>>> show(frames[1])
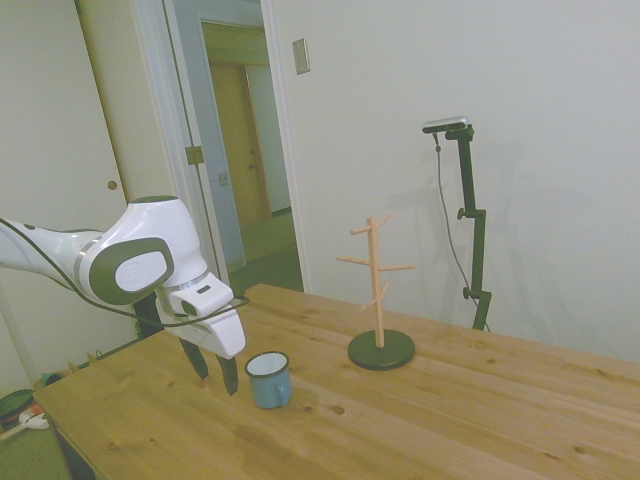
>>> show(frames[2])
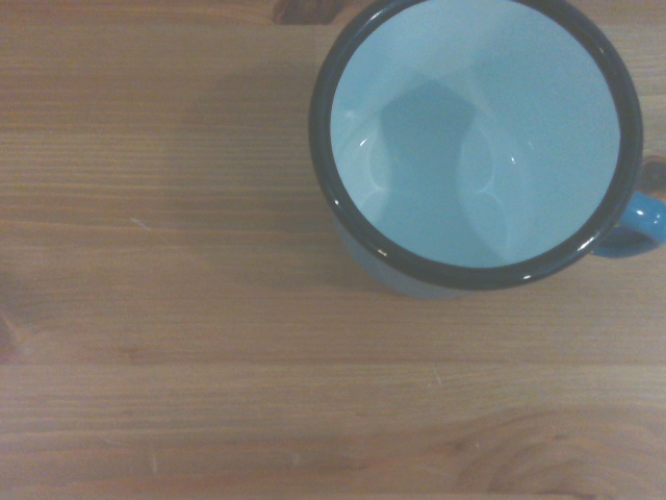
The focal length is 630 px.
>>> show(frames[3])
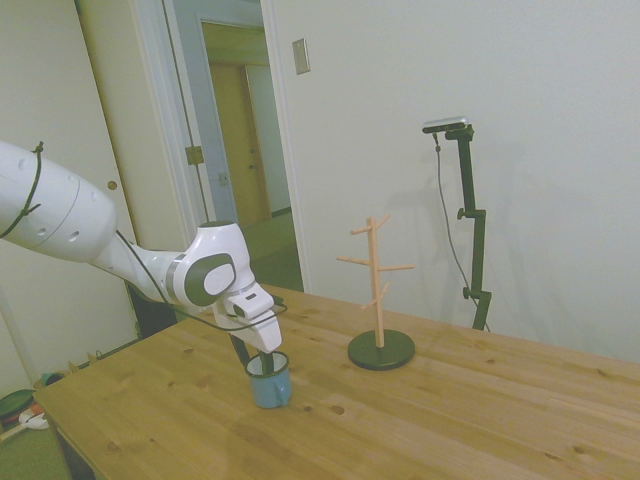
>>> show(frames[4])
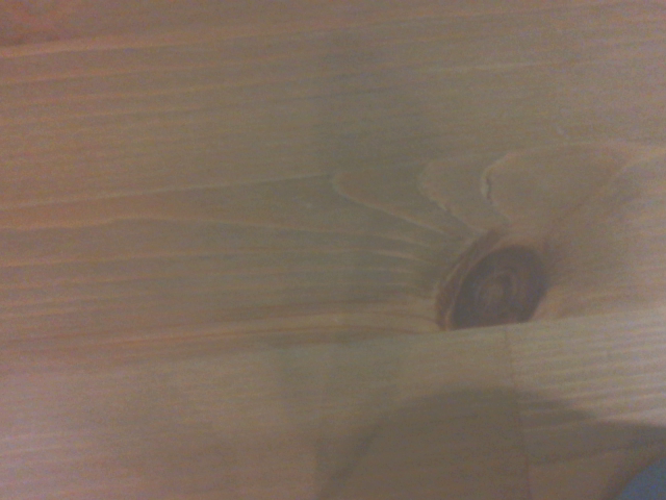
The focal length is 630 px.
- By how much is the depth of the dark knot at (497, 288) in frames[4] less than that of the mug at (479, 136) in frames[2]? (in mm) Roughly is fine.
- 75 mm
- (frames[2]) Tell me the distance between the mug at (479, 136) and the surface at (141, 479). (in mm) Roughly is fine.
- 179 mm
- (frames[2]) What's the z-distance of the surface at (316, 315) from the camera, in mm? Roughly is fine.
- 242 mm
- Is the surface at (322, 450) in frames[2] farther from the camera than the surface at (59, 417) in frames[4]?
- yes
